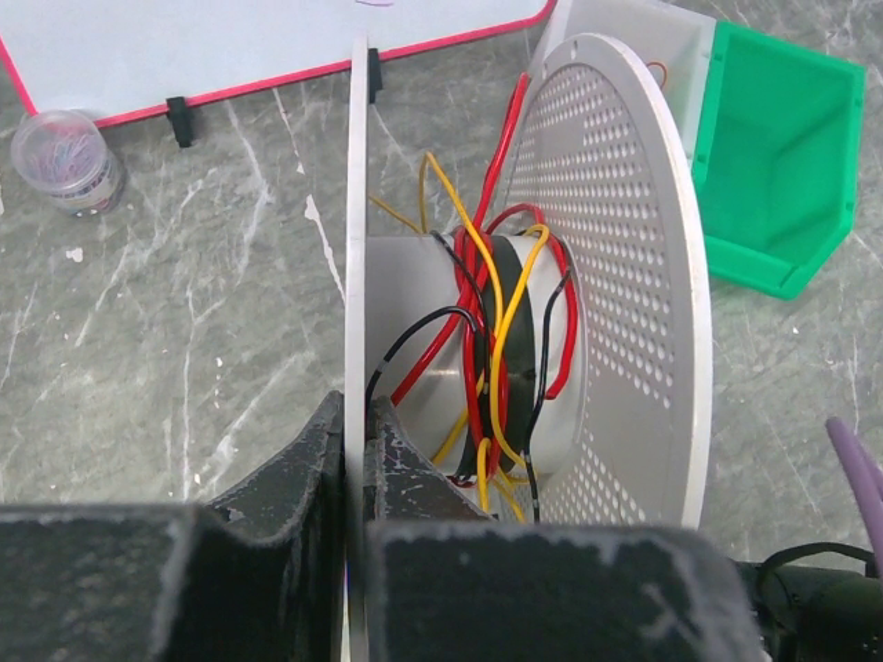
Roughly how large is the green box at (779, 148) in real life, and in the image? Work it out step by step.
Physical size ≈ 18.7 cm
Edges: (756, 289), (797, 47)
Size in the image = sqrt((797 - 756)^2 + (289 - 47)^2) = 245 px
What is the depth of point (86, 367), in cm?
42.2
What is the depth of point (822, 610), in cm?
27.2
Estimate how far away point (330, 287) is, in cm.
45.2
